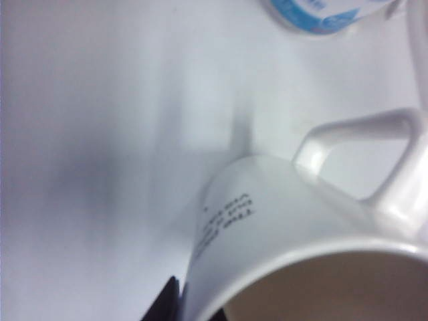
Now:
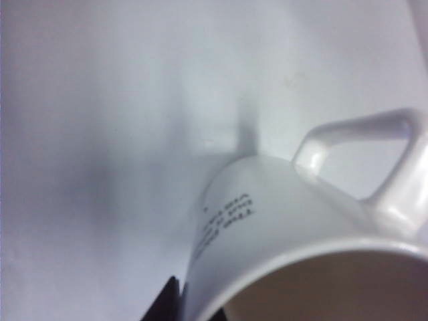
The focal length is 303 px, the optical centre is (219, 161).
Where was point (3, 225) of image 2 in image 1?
[5, 242]
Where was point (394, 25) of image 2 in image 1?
[397, 83]
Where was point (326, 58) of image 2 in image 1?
[333, 108]
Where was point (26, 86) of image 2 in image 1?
[46, 108]
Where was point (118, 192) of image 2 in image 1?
[121, 219]
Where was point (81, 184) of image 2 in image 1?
[87, 208]
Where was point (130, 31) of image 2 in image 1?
[153, 66]
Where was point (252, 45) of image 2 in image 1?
[265, 89]
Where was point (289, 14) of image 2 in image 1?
[302, 64]
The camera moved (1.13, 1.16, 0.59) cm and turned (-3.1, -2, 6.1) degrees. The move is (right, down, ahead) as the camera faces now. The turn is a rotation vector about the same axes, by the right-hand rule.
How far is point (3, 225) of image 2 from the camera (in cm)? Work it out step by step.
Same point in image 1: (5, 242)
Lens distortion: small
Corrected for the turn = (5, 242) rotated by (3.1, 2, -6.1) degrees = (32, 244)
Parallax in x = 32 - 3 = 29 px
Pixels from centre = 32 - 219 = -187 px
Depth = (focal length * move right - pixels from centre * move ahead) / parallax = (303 * 1.13 - (-187) * 0.59) / 29 = (342.39 - (-110.33)) / 29 = 452.72 / 29 = 15.6 cm
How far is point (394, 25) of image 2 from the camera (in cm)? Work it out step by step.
Same point in image 1: (397, 83)
Lens distortion: small
Corrected for the turn = (397, 83) rotated by (3.1, 2, -6.1) degrees = (404, 43)
Parallax in y = 43 - 25 = 18 px
Pixels from centre = 43 - 161 = -118 px
Depth = (focal length * move down - pixels from centre * move ahead) / parallax = (303 * 1.16 - (-118) * 0.59) / 18 = (351.48 - (-69.62)) / 18 = 421.1 / 18 = 23.4 cm
